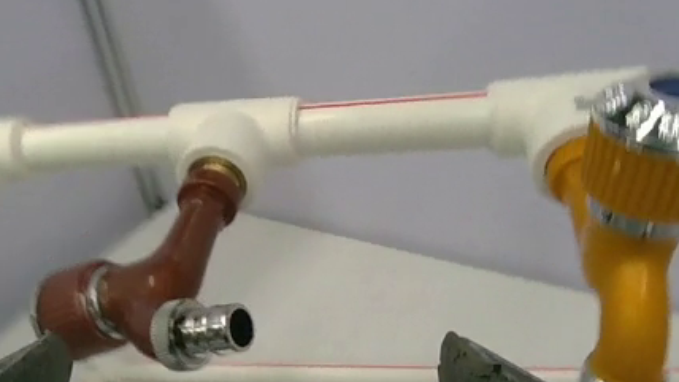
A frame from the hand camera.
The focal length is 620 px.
the brown faucet at column 135, row 287 forward offset from the gripper tips along the gripper's pointing direction = 58 mm
end effector lateral offset to the brown faucet at column 135, row 287 = Left: 44 mm
